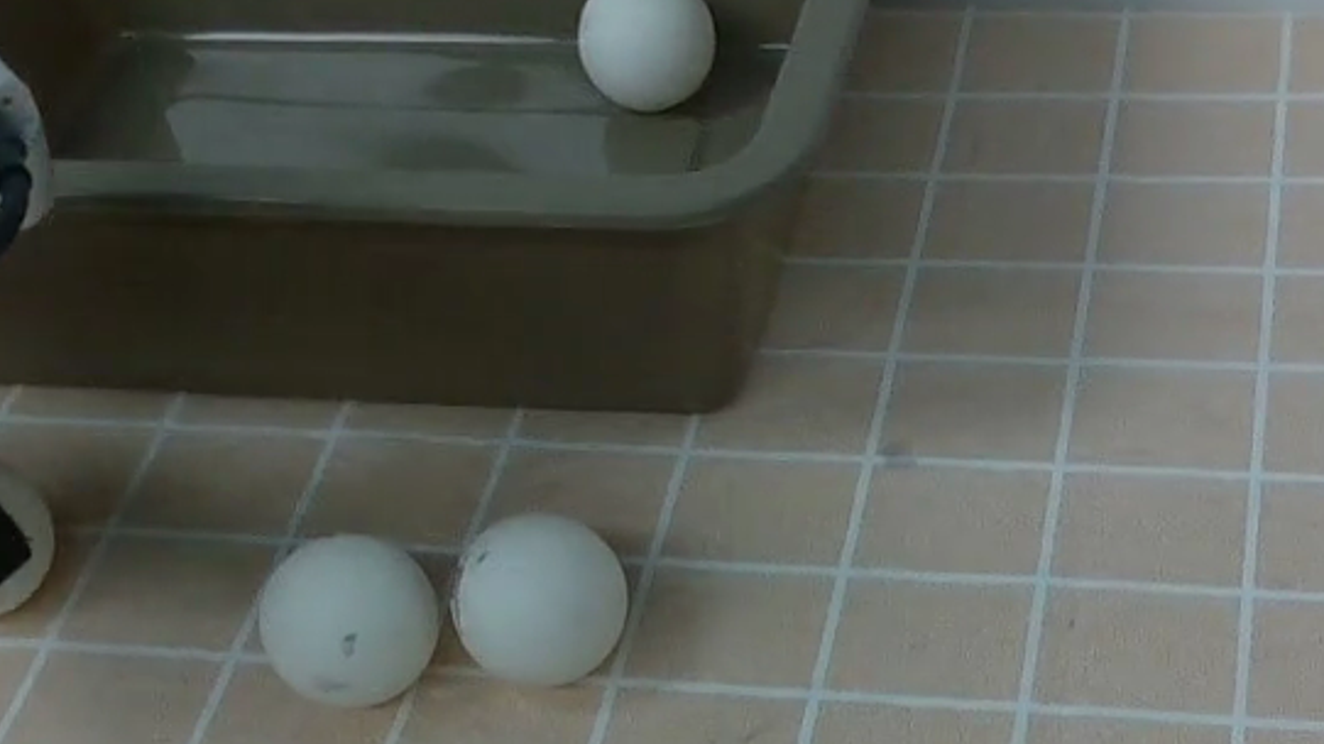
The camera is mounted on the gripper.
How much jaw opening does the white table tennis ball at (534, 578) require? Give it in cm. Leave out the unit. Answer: 3.9
